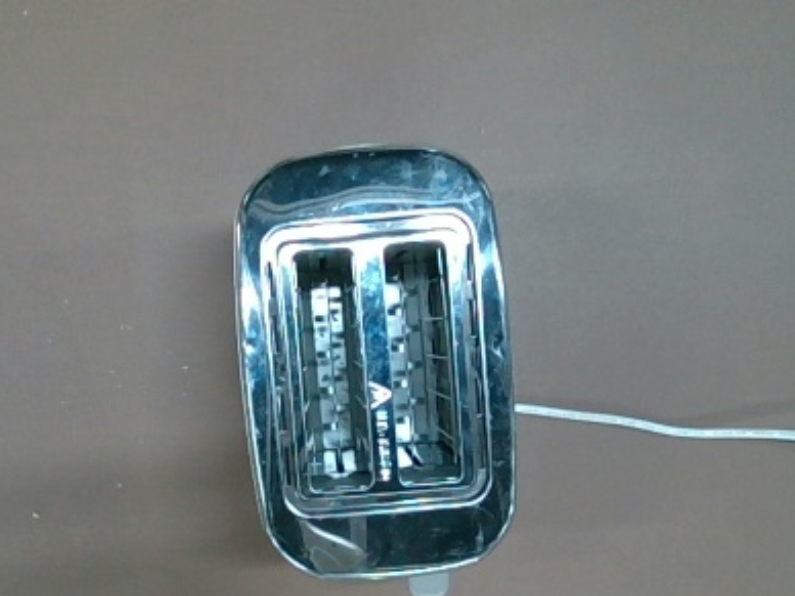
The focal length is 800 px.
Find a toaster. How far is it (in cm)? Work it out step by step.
Location: (375, 379)
Opposite edges: (353, 148), (397, 574)
Span in the image = sqrt((397 - 353)^2 + (574 - 148)^2) = 428 px
Physical span ≈ 24.6 cm
Depth = focal length * physical span / span in the image = 800 * 24.6 / 428 = 46.0 cm
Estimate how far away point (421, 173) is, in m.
0.447
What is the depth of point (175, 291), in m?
0.632
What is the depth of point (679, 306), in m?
0.630
